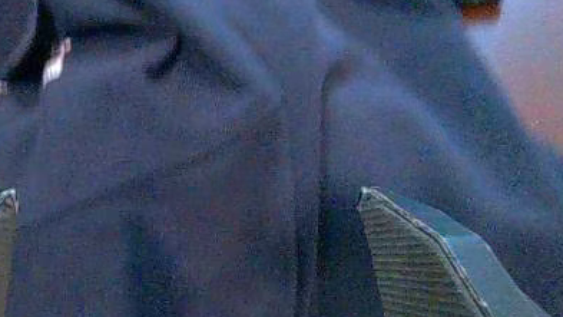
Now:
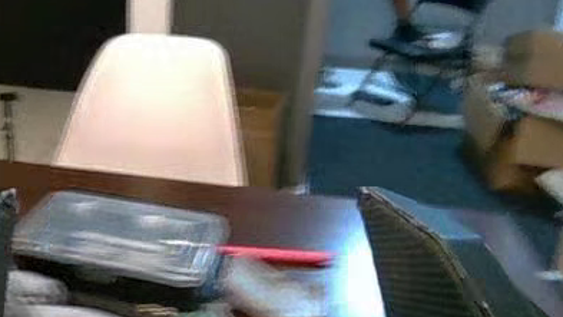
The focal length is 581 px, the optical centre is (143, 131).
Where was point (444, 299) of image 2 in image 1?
on the gripper
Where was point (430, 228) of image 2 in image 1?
on the gripper
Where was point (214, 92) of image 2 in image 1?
out of view
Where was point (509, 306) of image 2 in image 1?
on the gripper
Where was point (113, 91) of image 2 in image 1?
out of view
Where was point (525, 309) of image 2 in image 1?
on the gripper
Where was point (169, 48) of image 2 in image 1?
out of view
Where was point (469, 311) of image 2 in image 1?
on the gripper
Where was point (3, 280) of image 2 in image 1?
on the gripper
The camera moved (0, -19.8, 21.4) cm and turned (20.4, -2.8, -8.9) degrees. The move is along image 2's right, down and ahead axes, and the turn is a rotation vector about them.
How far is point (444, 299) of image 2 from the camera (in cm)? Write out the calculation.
In image 1: it moves with the camera, so can't triangulate
Depth by eye: about 8.2 cm
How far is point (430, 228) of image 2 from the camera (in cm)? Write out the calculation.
In image 1: it moves with the camera, so can't triangulate
Depth by eye: about 8.8 cm
